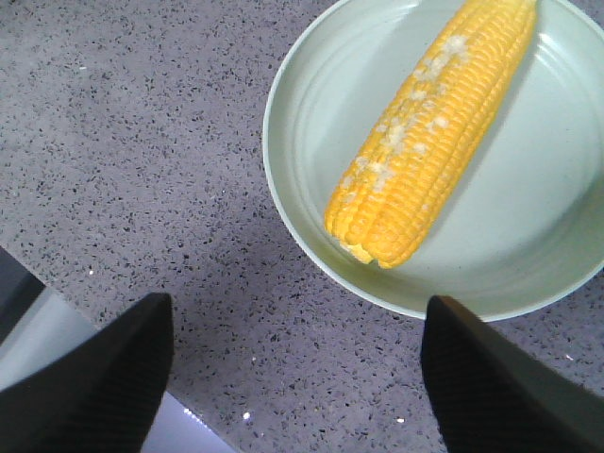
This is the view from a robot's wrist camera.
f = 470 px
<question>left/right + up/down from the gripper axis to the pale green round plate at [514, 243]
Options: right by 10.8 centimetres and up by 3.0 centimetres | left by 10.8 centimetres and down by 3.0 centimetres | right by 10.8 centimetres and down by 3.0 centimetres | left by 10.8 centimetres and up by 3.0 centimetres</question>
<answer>right by 10.8 centimetres and down by 3.0 centimetres</answer>
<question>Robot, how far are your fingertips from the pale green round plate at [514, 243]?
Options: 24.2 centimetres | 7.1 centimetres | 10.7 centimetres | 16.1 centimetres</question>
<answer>16.1 centimetres</answer>
